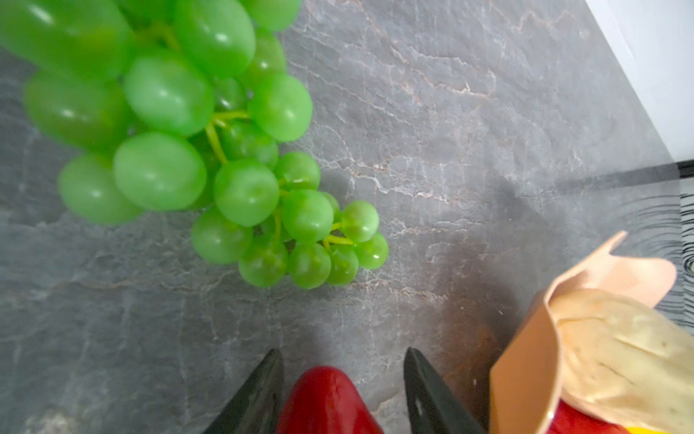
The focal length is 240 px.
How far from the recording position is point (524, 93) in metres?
0.23

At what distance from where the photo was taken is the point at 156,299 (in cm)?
8.9

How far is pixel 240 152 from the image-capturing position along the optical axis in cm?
7.6

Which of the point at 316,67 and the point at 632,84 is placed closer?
the point at 316,67

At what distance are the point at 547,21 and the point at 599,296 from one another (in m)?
0.28

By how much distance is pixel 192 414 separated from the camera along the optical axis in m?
0.09

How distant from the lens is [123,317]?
84 millimetres

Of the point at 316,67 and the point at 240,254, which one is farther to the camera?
the point at 316,67

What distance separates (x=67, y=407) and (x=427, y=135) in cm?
20.0

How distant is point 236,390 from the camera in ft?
0.33

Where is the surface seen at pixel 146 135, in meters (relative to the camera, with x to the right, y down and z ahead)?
(-0.045, -0.018, 0.055)

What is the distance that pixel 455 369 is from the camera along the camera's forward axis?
0.529ft

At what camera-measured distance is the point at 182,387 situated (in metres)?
0.09

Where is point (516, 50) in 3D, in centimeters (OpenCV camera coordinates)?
(16.2, -15.1, 22.9)

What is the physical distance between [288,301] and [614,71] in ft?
1.83

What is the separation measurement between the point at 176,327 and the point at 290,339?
4.5cm

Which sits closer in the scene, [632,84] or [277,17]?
[277,17]
